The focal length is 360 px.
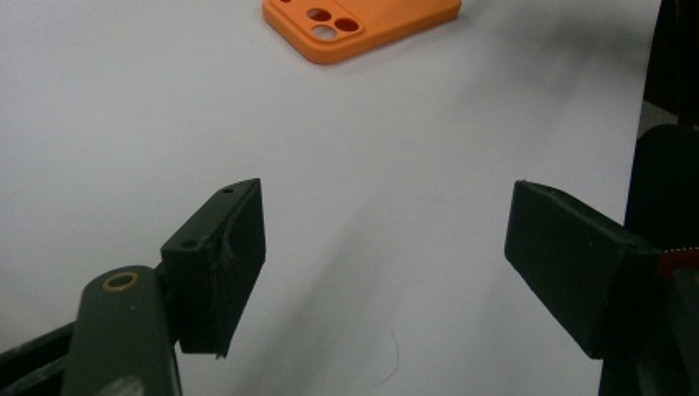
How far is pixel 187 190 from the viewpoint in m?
0.167

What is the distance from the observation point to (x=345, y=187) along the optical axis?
0.597 feet

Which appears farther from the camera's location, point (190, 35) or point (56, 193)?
point (190, 35)

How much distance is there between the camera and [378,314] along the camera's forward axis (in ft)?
0.487

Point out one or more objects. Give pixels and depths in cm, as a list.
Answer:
- case (358, 25): 24.3 cm

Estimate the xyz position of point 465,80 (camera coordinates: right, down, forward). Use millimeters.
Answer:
(81, -82, 247)

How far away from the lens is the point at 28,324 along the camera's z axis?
4.99 inches

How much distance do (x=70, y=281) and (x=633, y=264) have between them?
17.7 centimetres

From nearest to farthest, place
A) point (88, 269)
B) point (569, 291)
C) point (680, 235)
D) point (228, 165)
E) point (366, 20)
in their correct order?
point (569, 291) < point (88, 269) < point (228, 165) < point (680, 235) < point (366, 20)

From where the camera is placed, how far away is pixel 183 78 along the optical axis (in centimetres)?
20.8

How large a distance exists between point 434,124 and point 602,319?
0.164 metres

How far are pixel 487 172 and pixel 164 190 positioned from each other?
16.8 cm

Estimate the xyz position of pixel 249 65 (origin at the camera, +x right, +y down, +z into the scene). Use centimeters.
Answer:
(-6.2, -8.3, 22.3)

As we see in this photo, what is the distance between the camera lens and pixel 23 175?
159 mm

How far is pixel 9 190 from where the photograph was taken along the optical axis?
154 mm

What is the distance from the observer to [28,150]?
0.166 metres

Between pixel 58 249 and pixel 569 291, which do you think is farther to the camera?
pixel 58 249

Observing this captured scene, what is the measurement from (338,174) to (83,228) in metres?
0.116
